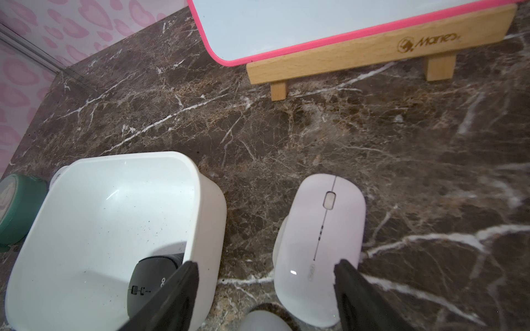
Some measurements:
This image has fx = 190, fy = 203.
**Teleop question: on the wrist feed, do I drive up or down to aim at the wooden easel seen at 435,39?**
Up.

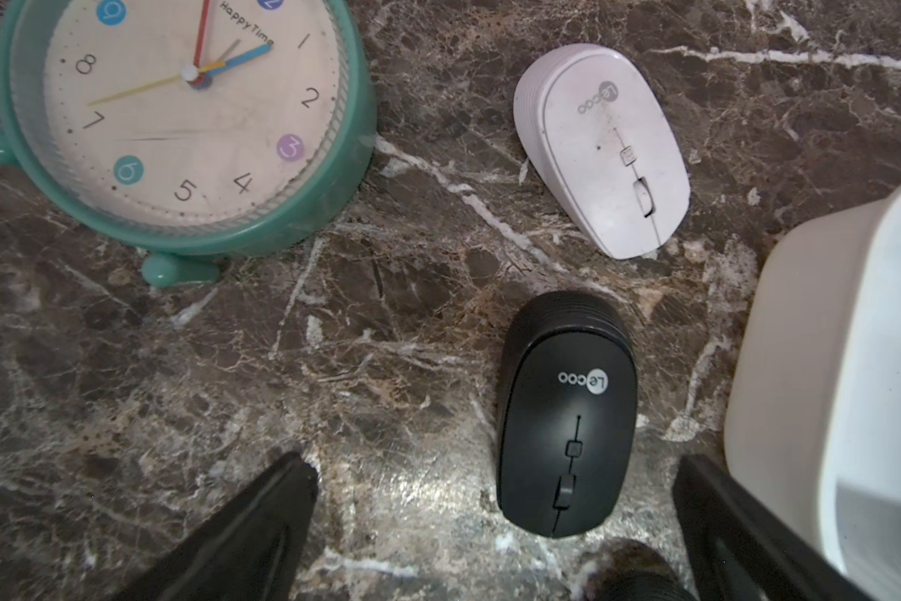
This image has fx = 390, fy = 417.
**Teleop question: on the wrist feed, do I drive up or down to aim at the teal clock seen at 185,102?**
Up.

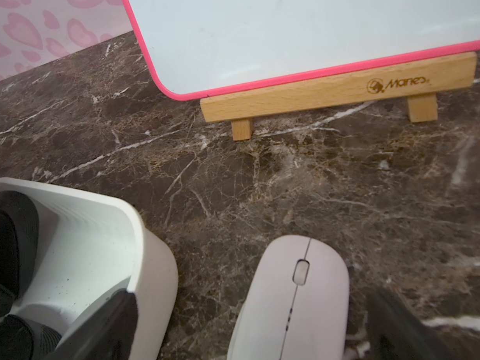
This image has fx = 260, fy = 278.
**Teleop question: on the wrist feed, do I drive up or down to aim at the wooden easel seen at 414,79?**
Up.

